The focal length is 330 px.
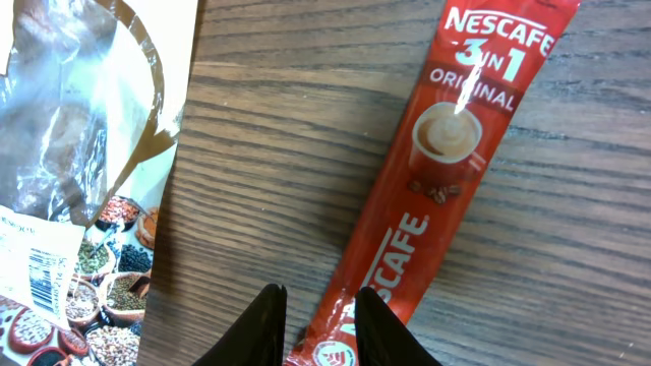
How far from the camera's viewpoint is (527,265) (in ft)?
0.336

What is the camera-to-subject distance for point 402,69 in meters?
0.108

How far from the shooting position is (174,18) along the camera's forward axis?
12.2 centimetres

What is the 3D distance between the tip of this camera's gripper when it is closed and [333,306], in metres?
0.021

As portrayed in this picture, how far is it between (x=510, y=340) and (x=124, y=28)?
0.173 metres

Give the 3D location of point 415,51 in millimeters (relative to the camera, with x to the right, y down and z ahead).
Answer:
(30, -42, 107)

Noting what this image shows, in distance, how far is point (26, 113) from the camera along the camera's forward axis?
0.134m

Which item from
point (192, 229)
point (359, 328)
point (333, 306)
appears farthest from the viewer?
point (192, 229)

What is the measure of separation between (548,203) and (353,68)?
7.5 centimetres

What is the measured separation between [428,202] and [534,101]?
44 millimetres

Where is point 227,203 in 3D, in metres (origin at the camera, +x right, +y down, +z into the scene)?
(-0.038, 0.009, 0.133)

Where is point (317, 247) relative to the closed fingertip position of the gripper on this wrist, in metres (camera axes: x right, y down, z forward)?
(-0.002, -0.010, 0.028)

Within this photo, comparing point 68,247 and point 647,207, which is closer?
point 647,207

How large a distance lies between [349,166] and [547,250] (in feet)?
0.221

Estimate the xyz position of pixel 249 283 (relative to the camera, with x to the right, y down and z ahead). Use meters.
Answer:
(-0.029, 0.041, 0.133)

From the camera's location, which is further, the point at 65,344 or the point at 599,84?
the point at 65,344

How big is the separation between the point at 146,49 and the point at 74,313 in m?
0.101

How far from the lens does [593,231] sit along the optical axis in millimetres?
96

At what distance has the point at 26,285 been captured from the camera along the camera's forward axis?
0.121 metres

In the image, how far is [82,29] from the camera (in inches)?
4.78

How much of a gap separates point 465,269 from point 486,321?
18mm

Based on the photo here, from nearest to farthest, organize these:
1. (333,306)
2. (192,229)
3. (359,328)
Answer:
1. (359,328)
2. (333,306)
3. (192,229)

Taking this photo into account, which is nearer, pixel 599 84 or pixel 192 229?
pixel 599 84

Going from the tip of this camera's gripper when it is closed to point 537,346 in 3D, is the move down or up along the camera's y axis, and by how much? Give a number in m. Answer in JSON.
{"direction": "down", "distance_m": 0.017}

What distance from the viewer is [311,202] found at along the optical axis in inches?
4.81

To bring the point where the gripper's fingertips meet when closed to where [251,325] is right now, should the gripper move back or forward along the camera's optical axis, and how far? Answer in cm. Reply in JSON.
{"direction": "back", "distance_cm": 2.6}

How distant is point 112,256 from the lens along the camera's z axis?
120 millimetres
